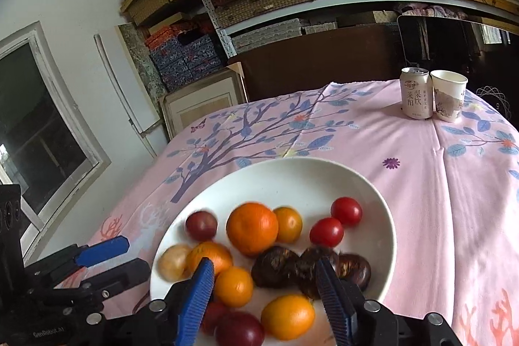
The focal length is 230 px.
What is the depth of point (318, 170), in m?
0.269
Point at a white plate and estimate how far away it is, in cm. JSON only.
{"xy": [308, 185], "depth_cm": 27.7}
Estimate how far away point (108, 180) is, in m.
1.132
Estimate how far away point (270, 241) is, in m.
0.203
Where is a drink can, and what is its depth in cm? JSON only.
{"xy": [415, 81], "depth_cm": 28.7}
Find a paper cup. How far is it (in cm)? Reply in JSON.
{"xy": [442, 84], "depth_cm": 25.8}
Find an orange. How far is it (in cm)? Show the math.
Position in the image: (253, 227)
Edges: (234, 209), (270, 245)
Size in pixels = sqrt((270 - 234)**2 + (245 - 209)**2) = 51 px
Actual size ~ 4.6 cm
Distance from the camera = focal length * actual size / size in pixels = 230 * 4.6 / 51 = 20.7 cm
